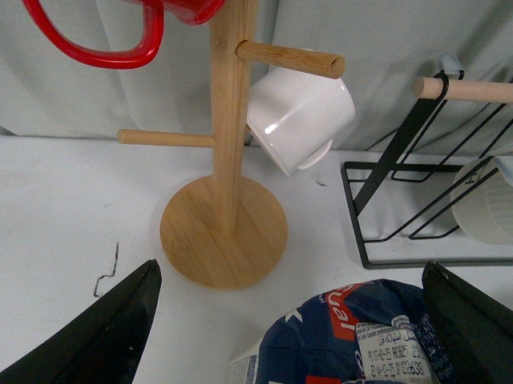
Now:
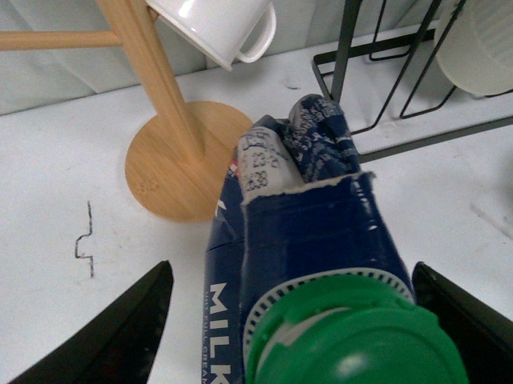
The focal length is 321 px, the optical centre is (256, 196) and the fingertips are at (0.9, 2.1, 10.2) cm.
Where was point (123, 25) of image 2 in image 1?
[226, 136]
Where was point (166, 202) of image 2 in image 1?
[192, 264]
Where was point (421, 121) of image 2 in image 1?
[425, 244]
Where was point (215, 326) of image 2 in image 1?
out of view
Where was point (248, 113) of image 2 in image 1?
[280, 198]
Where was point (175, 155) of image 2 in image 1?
[208, 221]
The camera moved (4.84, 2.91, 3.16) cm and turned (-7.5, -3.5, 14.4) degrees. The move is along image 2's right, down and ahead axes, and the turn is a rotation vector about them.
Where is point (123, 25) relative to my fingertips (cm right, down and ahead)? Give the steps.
In image 1: (226, 136)
Lens distortion: small
Without the rotation = (226, 136) rotated by (7.5, 3.5, -14.4) degrees = (225, 99)
Shift in x = 225 − 123 = 102 px
Pixels from centre = 225 − 256 = -31 px
Depth = (focal length × move right − pixels from centre × move ahead) / shift = (321 × 4.84 − (-31) × 3.16) / 102 = (1553.64 − (-97.96)) / 102 = 1651.6 / 102 = 16.2 cm
Right of the camera ≈ -6.8 cm
Down from the camera ≈ -8.8 cm
From the fingertips = (right, down, depth) − fingertips = (-6.8, -8.8, 16.2) − (0.9, 2.1, 10.2) = (-7.7, -10.9, 6.0) cm
Would closing now pinch that exact spot? no
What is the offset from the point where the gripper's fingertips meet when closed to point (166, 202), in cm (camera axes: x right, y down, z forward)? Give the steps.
In image 1: (192, 264)
Lens distortion: small
Without the rotation = (192, 264) rotated by (7.5, 3.5, -14.4) degrees = (226, 232)
Shift in x = 226 − 166 = 60 px
Pixels from centre = 226 − 256 = -30 px
Depth = (focal length × move right − pixels from centre × move ahead) / shift = (321 × 4.84 − (-30) × 3.16) / 60 = (1553.64 − (-94.8)) / 60 = 1648.44 / 60 = 27.5 cm
Right of the camera = (x − centre x) × depth / focal length = (166 − 256) × 27.5 / 321 = -7.7 cm
Down from the camera = (y − centre y) × depth / focal length = (202 − 196) × 27.5 / 321 = 0.5 cm
From the fingertips = (right, down, depth) − fingertips = (-7.7, 0.5, 27.5) − (0.9, 2.1, 10.2) = (-8.6, -1.6, 17.3) cm
Would closing now pinch that exact spot? no
